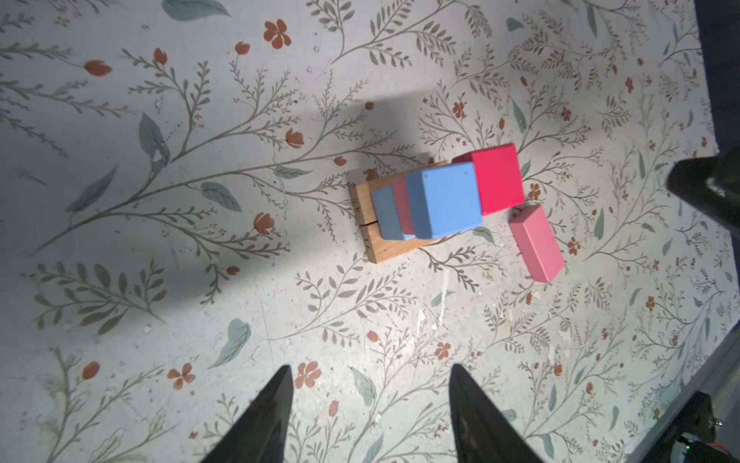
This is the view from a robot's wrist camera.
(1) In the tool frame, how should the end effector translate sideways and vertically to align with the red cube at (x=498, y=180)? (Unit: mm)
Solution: Move 65mm right and 51mm up.
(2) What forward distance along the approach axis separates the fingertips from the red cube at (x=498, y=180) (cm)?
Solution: That'd be 6.4cm.
